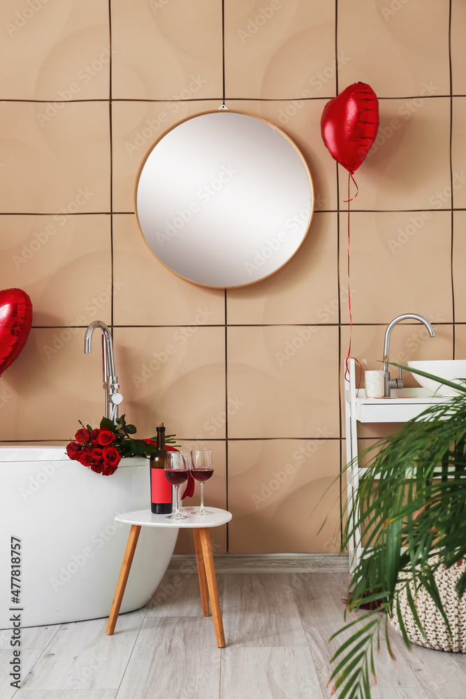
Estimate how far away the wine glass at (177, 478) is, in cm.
181.3
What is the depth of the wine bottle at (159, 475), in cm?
189.0
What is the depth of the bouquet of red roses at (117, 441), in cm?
193.7
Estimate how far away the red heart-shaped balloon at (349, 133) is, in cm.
221.3
